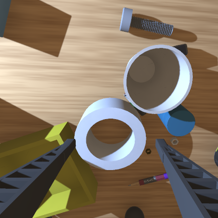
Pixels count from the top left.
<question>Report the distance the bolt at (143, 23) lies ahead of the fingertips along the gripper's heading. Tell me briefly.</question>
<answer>0.087 meters from the fingertips.</answer>
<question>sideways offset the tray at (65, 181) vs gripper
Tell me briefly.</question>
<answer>Just about 0.111 meters left.</answer>
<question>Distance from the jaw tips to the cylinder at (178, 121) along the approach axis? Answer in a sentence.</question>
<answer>It's 0.041 meters.</answer>
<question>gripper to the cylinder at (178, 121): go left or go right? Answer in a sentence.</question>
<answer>I'm going with right.</answer>
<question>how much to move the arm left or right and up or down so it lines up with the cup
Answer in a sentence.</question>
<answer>Correction is 0.059 meters right and 0.059 meters up.</answer>
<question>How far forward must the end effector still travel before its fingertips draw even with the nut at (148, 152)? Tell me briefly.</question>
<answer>0.142 meters forward.</answer>
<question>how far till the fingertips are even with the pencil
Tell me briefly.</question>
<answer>Approximately 0.145 meters.</answer>
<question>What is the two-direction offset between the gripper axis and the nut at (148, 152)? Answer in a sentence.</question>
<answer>Go 0.056 meters right and 0.086 meters down.</answer>
